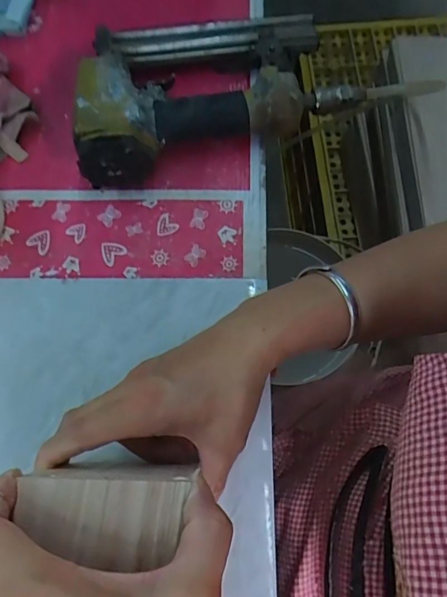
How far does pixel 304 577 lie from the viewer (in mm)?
346

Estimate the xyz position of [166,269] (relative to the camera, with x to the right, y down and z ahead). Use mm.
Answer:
(-49, -25, 383)

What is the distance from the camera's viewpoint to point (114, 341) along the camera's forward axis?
0.358m

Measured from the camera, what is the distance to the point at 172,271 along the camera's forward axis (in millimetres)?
383

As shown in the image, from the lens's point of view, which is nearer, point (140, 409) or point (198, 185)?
point (140, 409)

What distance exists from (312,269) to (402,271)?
6.1 cm

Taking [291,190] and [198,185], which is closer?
[198,185]

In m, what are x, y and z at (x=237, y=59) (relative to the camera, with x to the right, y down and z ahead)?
(0.013, -0.226, 0.415)

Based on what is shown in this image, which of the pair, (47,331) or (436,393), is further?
(47,331)

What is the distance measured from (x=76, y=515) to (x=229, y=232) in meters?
0.250

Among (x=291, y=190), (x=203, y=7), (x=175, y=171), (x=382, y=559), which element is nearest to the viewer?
(x=382, y=559)

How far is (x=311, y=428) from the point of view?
412mm

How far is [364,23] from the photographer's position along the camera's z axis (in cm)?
87.5

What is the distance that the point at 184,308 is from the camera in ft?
1.192

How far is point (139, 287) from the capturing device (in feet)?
1.211

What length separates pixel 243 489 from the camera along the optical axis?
332 mm

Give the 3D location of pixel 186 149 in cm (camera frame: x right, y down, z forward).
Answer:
(-3.3, -13.1, 38.7)

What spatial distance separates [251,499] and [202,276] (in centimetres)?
18.1

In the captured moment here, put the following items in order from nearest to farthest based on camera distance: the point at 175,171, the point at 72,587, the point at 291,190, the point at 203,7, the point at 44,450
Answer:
the point at 72,587
the point at 44,450
the point at 175,171
the point at 203,7
the point at 291,190

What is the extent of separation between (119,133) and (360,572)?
1.190ft

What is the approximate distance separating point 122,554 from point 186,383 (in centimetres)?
9.5

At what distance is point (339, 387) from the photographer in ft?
1.503

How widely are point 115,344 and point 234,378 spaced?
0.130 m
